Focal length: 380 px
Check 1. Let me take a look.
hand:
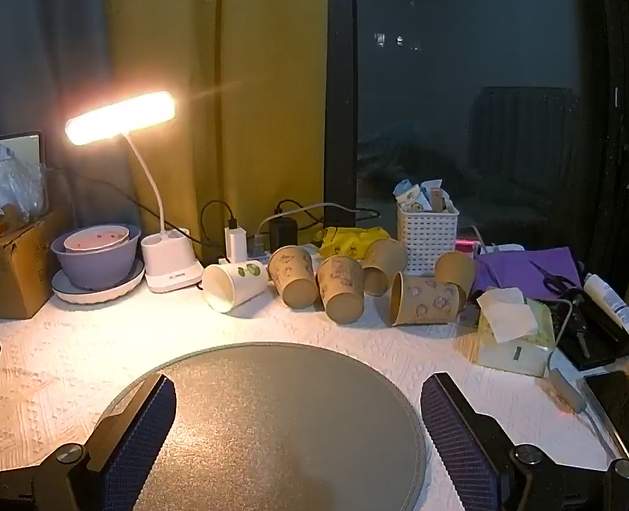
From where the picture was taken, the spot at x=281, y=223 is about 25.0 inches away.
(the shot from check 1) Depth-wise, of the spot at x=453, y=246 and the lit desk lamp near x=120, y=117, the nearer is the lit desk lamp near x=120, y=117.
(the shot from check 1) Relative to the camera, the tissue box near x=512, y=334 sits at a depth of 14.4 inches.
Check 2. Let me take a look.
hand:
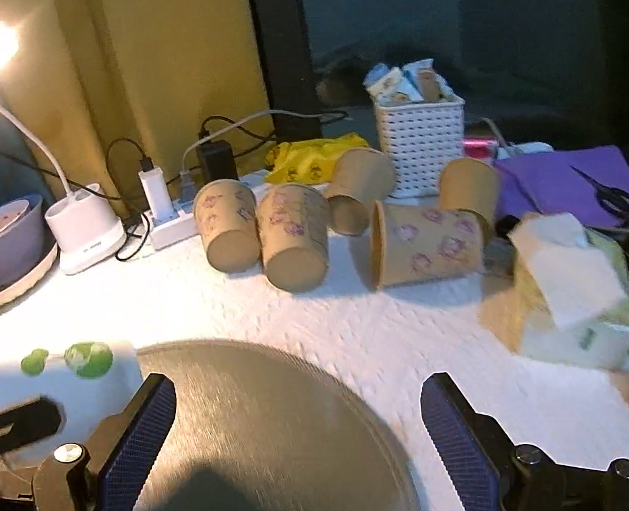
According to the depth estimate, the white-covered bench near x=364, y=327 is 11.0 inches from the camera.
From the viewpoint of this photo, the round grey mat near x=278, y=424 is 8.5 inches away.
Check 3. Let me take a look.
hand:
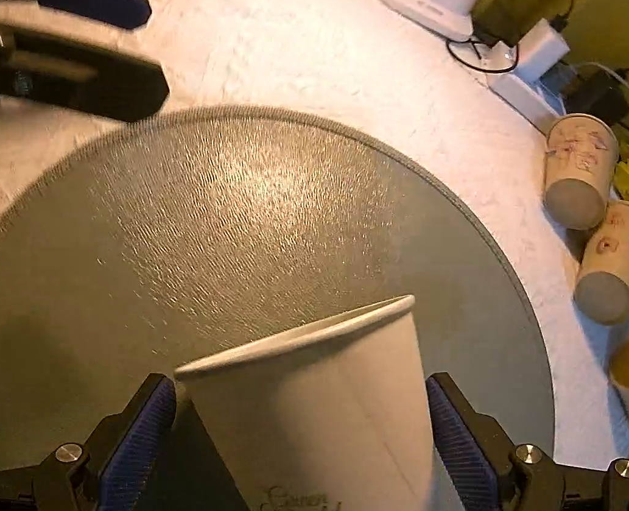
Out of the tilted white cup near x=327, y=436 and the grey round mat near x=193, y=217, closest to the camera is the tilted white cup.
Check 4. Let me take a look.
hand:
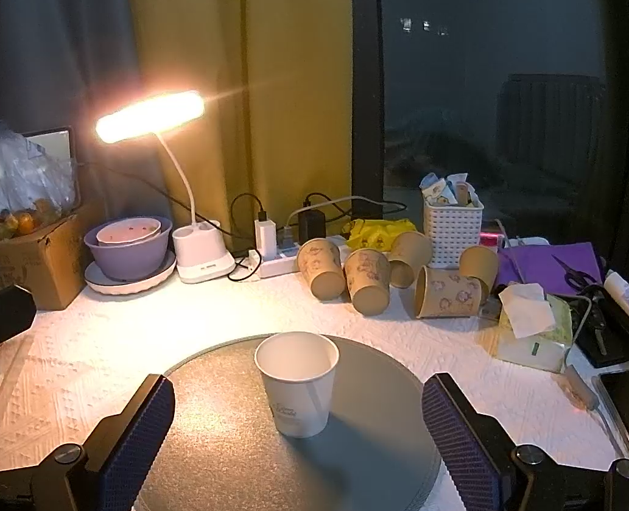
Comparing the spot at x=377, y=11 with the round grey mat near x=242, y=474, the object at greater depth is the spot at x=377, y=11.
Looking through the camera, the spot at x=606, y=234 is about 35.9 inches away.
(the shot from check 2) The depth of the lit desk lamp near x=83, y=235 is 17.1 inches.
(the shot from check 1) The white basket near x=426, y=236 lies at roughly 24.1 inches from the camera.
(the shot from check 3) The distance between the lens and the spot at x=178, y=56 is 7.1 inches.
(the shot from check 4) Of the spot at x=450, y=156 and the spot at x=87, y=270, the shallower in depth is the spot at x=87, y=270.
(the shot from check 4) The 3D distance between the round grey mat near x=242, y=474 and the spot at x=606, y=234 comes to 47.0 inches.
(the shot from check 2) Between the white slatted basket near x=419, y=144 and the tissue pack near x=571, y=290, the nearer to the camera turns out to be the tissue pack.
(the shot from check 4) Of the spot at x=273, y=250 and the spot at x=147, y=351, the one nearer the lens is the spot at x=147, y=351.
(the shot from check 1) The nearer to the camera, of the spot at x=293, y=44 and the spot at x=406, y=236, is the spot at x=293, y=44.
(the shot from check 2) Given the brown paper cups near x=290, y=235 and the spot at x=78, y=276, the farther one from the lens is the spot at x=78, y=276.
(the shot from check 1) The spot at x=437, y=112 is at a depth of 29.8 inches.
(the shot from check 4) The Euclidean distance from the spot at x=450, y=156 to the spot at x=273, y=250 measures 17.6 inches.
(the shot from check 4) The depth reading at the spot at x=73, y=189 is 23.5 inches.
